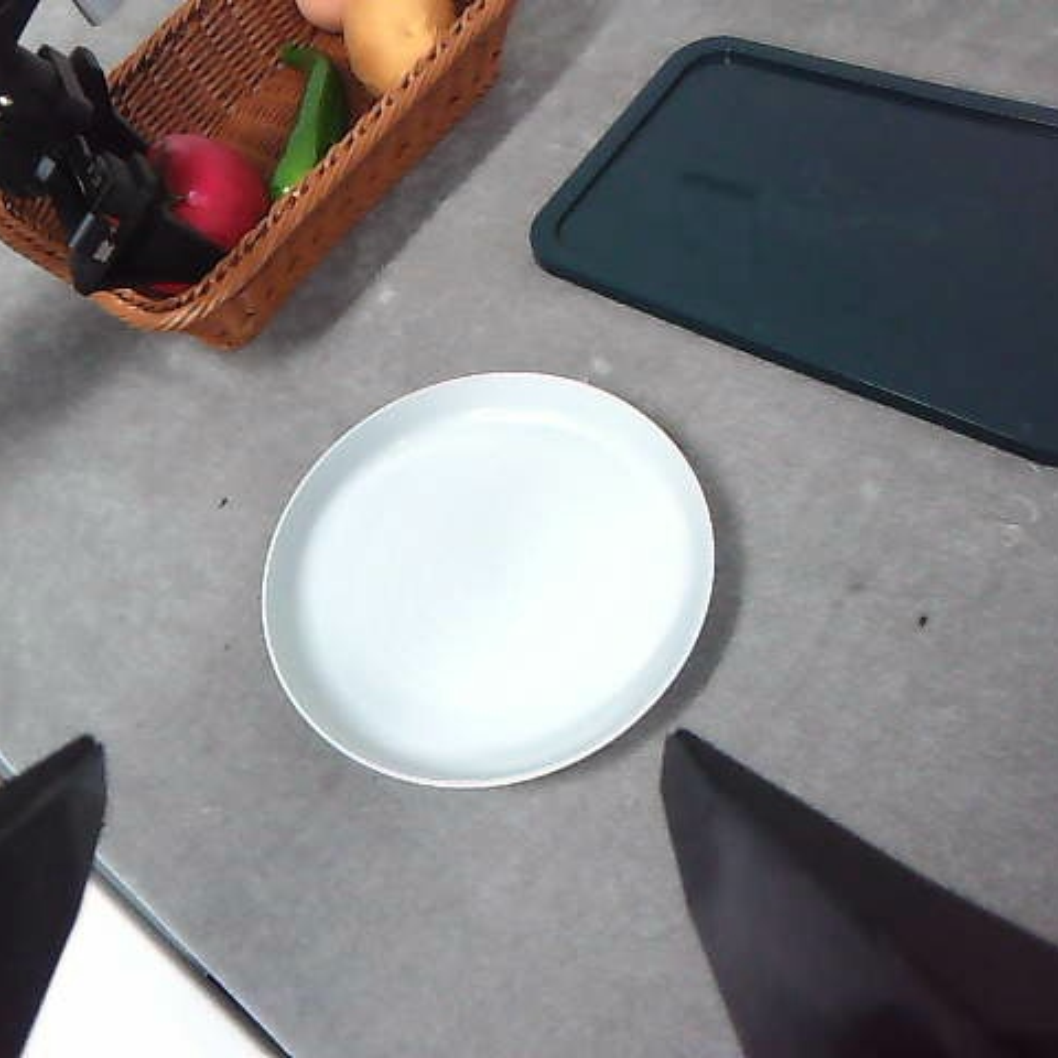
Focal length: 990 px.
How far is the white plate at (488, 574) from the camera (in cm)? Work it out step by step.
Physical span ≈ 18.3 cm
Edge pixels: (263, 580), (713, 580)
Span in pixels = 713 − 263 = 450 px
Distance = focal length × physical span / span in pixels = 990 × 18.3 / 450 = 40.3 cm
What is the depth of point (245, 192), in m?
0.497
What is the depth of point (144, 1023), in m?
0.370
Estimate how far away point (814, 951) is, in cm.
8.7
